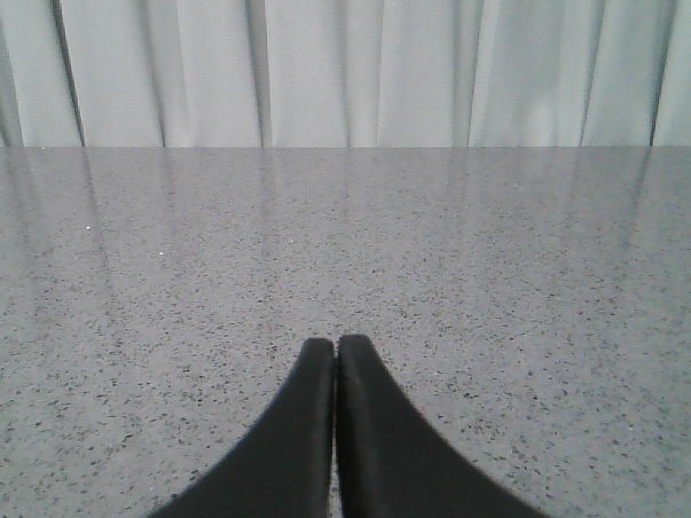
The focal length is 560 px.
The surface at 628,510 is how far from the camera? ~22.6 cm
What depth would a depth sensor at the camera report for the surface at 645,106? ~70.9 cm
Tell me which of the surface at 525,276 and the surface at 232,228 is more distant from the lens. the surface at 232,228
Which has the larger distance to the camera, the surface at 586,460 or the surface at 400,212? the surface at 400,212
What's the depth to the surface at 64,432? ~26.8 cm
